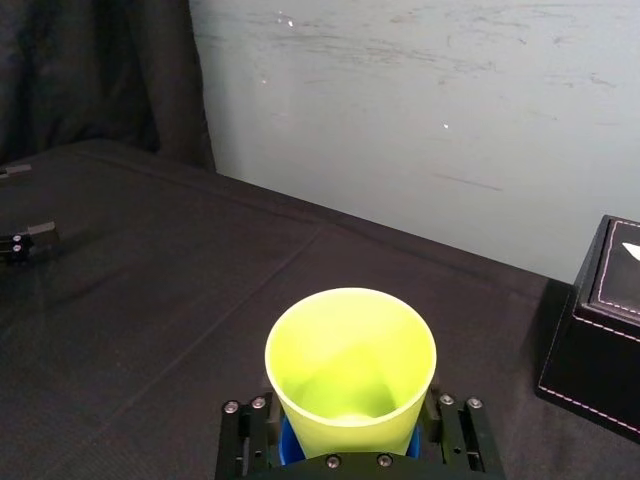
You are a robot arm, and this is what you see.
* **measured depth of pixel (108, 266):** 17.4 inches
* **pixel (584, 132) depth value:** 21.2 inches
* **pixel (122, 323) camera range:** 14.6 inches
